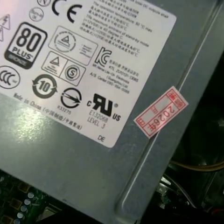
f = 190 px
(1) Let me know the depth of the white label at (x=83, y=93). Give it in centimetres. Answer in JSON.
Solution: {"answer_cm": 5.2}
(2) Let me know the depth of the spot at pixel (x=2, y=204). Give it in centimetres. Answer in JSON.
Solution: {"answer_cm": 18.9}
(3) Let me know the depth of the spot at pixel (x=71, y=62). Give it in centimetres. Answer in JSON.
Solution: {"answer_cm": 5.3}
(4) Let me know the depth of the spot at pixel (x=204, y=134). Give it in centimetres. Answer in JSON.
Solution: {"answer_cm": 20.3}
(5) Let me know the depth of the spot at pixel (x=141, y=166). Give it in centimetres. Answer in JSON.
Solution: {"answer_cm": 5.1}
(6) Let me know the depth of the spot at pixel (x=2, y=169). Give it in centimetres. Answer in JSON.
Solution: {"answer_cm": 5.2}
